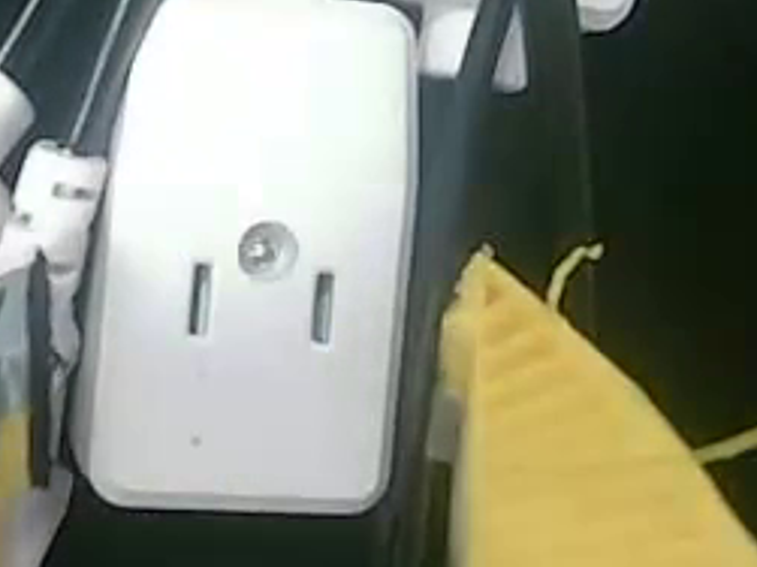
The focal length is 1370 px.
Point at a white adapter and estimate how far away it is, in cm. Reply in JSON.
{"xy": [251, 254], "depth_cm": 12.9}
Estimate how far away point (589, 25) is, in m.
0.14
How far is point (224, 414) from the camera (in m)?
0.13
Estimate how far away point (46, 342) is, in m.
0.12
